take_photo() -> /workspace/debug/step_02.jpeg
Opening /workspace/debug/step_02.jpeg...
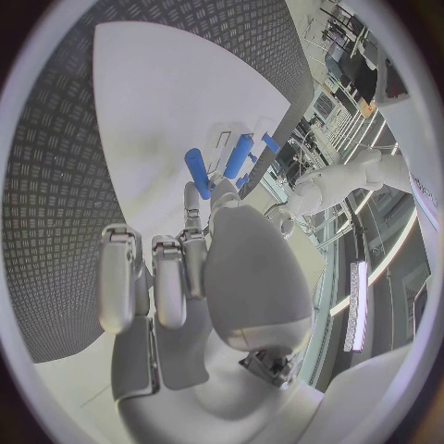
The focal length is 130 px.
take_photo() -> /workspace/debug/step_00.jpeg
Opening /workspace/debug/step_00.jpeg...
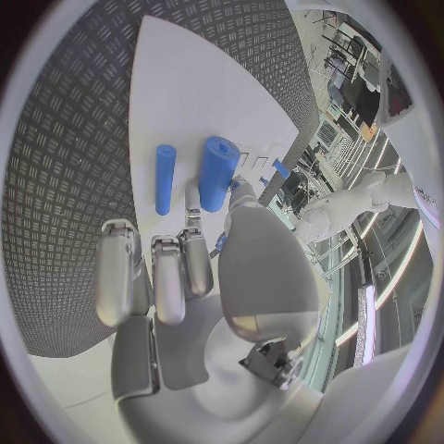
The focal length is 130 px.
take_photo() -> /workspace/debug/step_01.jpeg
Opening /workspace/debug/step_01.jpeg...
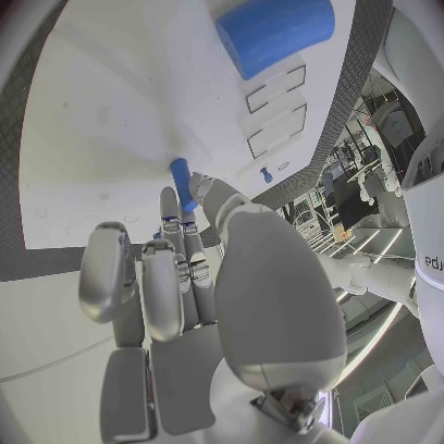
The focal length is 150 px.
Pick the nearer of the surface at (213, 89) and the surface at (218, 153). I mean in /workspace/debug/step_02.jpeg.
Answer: the surface at (213, 89)
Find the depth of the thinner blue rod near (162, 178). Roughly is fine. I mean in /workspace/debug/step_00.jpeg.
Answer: 84 millimeters
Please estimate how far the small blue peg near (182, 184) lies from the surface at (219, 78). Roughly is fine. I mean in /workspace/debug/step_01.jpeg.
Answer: 75 millimeters
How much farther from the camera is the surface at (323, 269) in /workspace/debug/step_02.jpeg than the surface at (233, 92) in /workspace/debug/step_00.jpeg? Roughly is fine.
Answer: 1006 millimeters
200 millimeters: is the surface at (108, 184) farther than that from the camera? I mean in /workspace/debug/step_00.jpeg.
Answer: no
